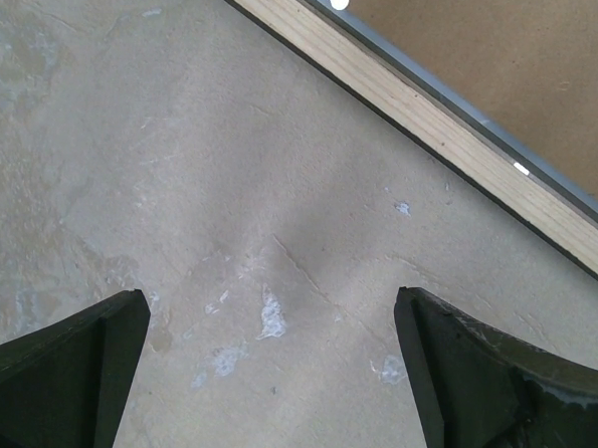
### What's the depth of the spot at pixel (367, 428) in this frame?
23.1cm.

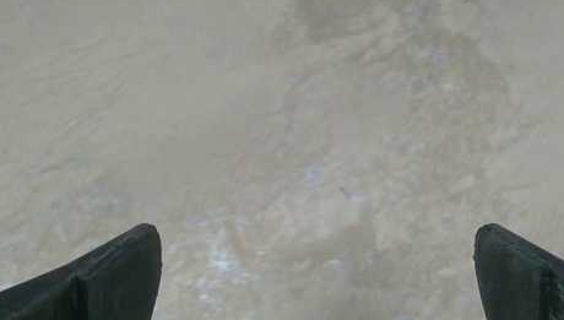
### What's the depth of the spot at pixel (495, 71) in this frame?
26.1cm.

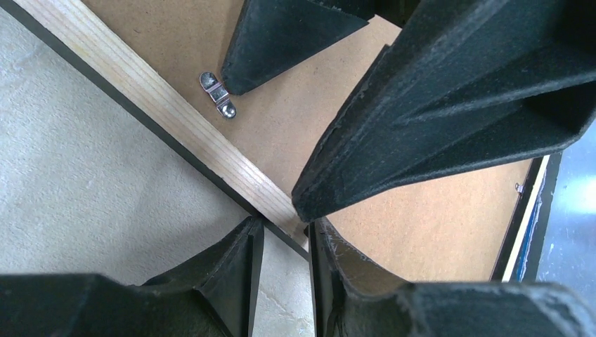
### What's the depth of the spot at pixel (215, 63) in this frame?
13.3cm.

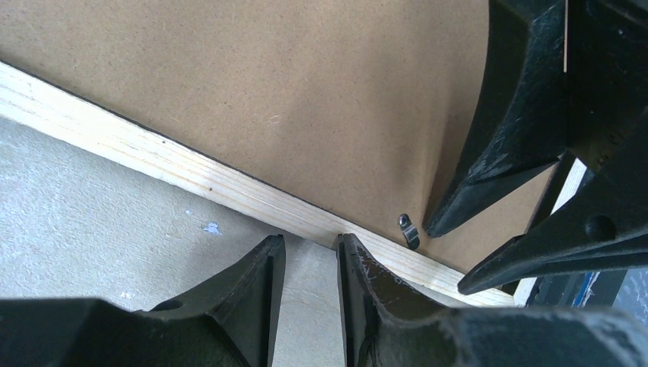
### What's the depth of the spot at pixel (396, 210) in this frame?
17.3cm.

